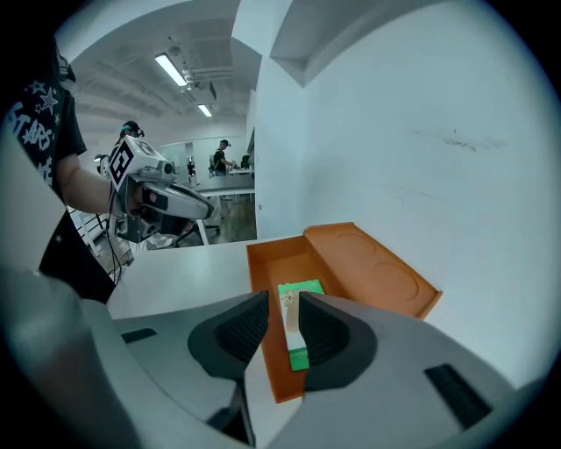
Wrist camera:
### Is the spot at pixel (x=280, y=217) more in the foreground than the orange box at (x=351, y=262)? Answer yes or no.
No.

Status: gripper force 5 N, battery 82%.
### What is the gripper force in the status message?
5 N

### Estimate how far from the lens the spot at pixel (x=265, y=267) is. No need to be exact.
28 centimeters.

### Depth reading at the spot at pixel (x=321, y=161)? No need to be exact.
44 centimeters.

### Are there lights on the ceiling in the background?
Yes, there are bright lights on the ceiling.

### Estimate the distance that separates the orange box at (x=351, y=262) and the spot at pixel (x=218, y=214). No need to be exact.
278 centimeters.

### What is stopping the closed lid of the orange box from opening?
Nothing; the lid is already open.

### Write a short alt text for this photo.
A gripper reaches toward a green and white item in an open orange box on a white table.

